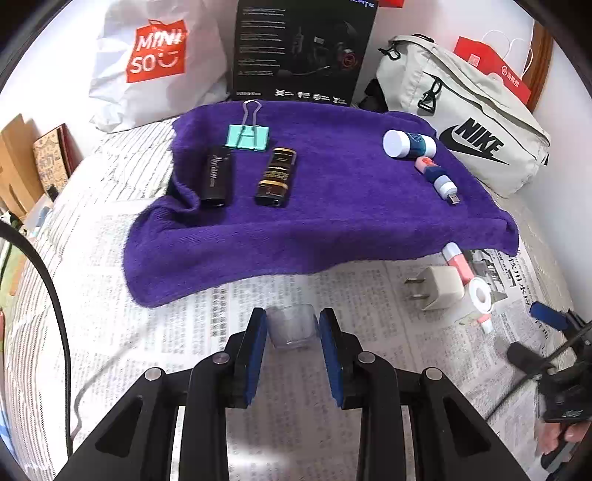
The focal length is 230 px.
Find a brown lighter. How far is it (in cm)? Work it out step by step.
Position in the image: (276, 177)
Edge pixels: (263, 174), (292, 180)
Apparent size = sqrt((292 - 263)^2 + (180 - 174)^2) = 30 px
True size ≈ 2.5 cm
Distance from the camera = focal length * true size / apparent size = 230 * 2.5 / 30 = 19.2 cm
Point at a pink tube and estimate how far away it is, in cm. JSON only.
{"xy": [461, 265], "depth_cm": 15.7}
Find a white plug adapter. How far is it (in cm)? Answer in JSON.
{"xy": [438, 289], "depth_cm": 12.5}
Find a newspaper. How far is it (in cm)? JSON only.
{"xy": [221, 333], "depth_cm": 12.1}
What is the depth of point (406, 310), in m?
0.142
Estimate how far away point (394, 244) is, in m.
0.143
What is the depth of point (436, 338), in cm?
13.1
